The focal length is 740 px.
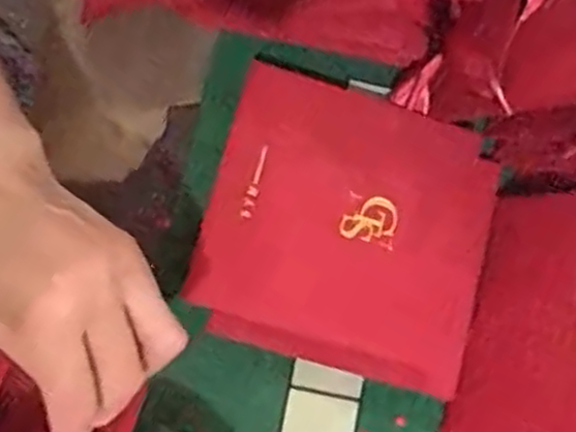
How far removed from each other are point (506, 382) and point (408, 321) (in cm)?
5.9

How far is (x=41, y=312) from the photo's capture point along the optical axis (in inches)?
10.98

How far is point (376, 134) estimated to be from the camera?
0.418 meters

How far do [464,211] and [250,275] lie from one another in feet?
0.417

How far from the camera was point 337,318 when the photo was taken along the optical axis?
0.390 meters

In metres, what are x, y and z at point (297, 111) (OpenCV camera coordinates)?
(0.005, -0.059, 0.415)

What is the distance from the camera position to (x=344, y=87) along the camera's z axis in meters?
0.431

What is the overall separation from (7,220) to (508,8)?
0.920 ft

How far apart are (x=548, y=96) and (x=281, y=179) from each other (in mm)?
152

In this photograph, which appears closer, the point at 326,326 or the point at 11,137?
the point at 11,137

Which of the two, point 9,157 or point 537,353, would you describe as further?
point 537,353

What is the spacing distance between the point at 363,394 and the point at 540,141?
0.175 metres

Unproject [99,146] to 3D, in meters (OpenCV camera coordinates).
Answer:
(-0.107, -0.040, 0.417)

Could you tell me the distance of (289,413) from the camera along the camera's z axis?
1.318 feet

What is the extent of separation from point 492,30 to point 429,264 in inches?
5.24

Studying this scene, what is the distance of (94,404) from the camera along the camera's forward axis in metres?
0.289

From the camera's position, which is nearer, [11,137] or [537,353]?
[11,137]

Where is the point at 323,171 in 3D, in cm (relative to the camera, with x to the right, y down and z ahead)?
(1.9, -2.5, 40.8)

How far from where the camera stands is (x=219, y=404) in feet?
1.306

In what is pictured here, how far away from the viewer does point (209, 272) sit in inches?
15.31

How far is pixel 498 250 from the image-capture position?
0.412 m
